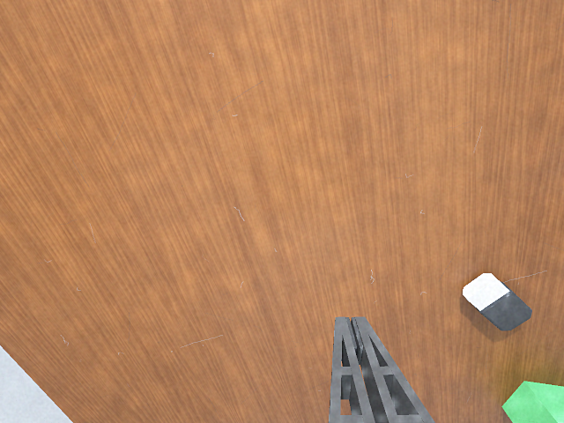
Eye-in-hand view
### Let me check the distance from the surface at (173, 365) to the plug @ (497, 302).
22.8 centimeters

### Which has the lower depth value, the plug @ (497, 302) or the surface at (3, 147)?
the surface at (3, 147)

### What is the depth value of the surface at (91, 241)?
17.4 centimeters

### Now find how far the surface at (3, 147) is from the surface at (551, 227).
30.7 centimeters

